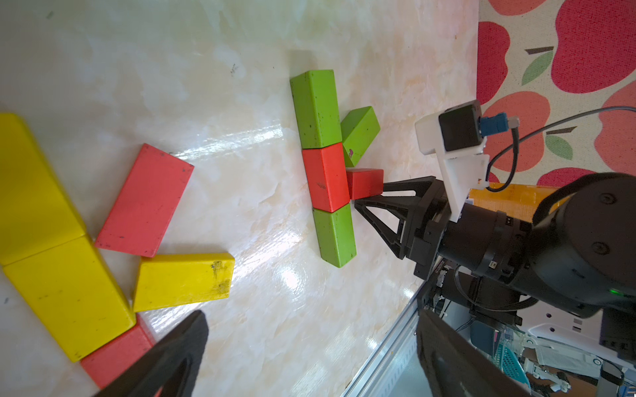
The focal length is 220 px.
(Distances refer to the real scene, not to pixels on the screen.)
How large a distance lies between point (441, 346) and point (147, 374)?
0.305 ft

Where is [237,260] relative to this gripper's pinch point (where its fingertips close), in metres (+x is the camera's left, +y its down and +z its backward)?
(0.066, 0.003, -0.097)

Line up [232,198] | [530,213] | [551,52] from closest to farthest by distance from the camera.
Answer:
[232,198] < [530,213] < [551,52]

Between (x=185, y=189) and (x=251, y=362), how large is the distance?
0.546 ft

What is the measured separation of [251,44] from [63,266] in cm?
18.1

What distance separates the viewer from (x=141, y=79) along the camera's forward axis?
5.43 inches

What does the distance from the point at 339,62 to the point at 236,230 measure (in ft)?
0.642

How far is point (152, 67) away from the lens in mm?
141

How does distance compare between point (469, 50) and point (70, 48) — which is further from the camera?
point (469, 50)

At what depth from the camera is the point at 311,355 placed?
0.872 feet

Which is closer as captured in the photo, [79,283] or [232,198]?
[79,283]

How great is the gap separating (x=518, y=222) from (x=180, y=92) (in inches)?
11.36

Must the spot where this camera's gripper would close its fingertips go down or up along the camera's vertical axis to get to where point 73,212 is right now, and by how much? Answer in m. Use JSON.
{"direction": "up", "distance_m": 0.042}

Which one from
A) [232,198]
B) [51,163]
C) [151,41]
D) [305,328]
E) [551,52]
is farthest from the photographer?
[551,52]

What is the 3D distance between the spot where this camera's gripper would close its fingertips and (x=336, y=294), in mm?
202

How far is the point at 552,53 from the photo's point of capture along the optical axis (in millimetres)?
472

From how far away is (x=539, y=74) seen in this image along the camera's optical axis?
49.5cm

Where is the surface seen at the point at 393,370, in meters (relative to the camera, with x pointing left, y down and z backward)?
(-0.149, 0.307, -0.414)

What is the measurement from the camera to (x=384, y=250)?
346mm

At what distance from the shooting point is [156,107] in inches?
5.67

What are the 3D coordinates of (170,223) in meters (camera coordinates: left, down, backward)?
(0.101, 0.019, -0.157)

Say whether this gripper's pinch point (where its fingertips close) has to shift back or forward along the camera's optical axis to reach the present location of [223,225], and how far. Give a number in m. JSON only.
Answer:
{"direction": "forward", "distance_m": 0.085}

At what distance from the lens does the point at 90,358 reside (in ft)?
0.415

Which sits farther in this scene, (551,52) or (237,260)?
(551,52)

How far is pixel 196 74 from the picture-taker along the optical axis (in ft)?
0.514

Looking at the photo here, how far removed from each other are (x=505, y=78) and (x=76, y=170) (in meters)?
0.767

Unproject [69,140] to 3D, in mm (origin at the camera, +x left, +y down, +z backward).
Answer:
(134, -28, -121)
